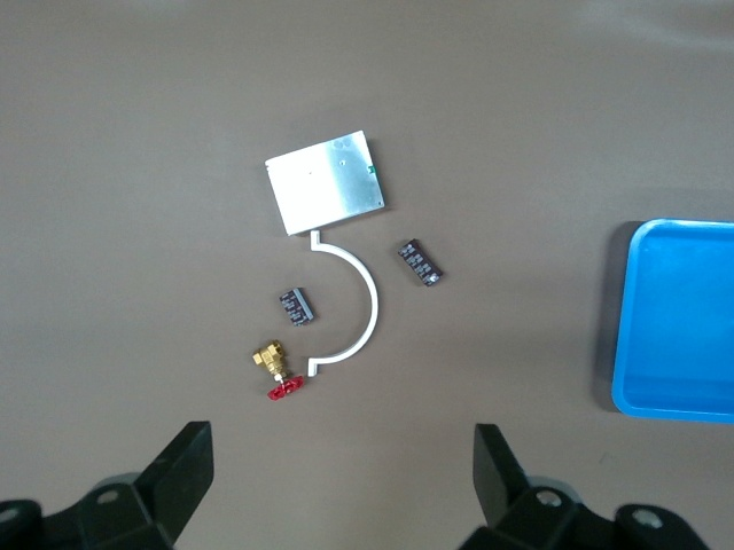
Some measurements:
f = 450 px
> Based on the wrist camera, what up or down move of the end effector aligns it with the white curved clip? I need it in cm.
7.0 up
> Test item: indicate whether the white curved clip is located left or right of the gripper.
left
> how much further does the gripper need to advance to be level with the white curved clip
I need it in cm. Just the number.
42.7
